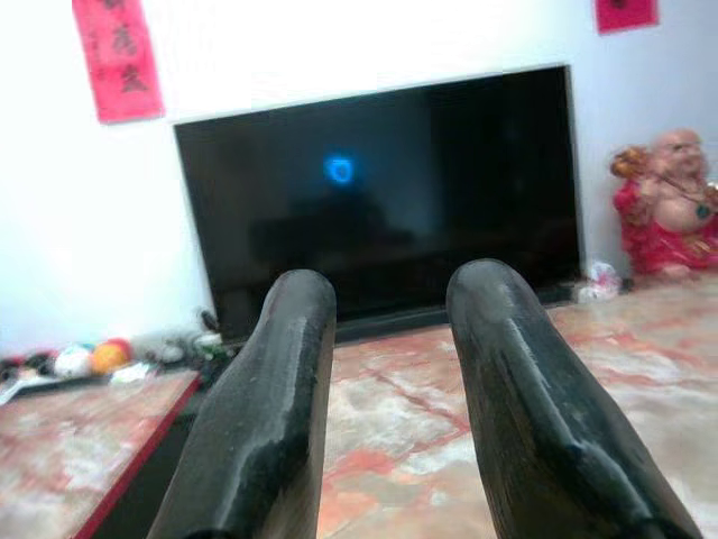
the red figurine at x=671, y=202 or the spot at pixel x=486, y=446 farther away - the red figurine at x=671, y=202
the spot at pixel x=399, y=506 or the red paper strip at x=117, y=55 farther away - the red paper strip at x=117, y=55
the spot at pixel x=330, y=332 or the spot at pixel x=54, y=442 farther away - the spot at pixel x=54, y=442
the spot at pixel x=81, y=456 or the spot at pixel x=664, y=267 farther away - the spot at pixel x=664, y=267
the spot at pixel x=385, y=354 depth (from camera) - 79.4 centimeters
